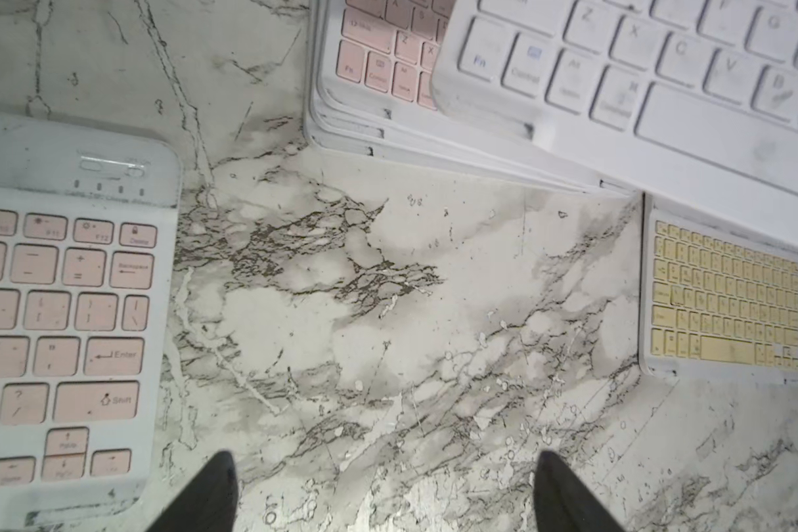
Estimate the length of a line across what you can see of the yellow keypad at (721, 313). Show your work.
Real span ≈ 10.1 cm
Endpoints: (716, 360), (729, 243)
Apparent span = √((729 − 716)² + (360 − 243)²) = 118 px
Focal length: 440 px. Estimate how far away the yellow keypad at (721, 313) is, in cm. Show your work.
Distance from the camera = focal length × real span / apparent span = 440 × 10.1 / 118 = 37.7 cm
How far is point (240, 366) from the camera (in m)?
0.209
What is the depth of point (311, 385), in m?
0.224
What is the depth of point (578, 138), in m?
0.151
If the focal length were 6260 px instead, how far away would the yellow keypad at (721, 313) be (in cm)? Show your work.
Distance from the camera = focal length × real span / apparent span = 6260 × 10.1 / 118 = 535.8 cm
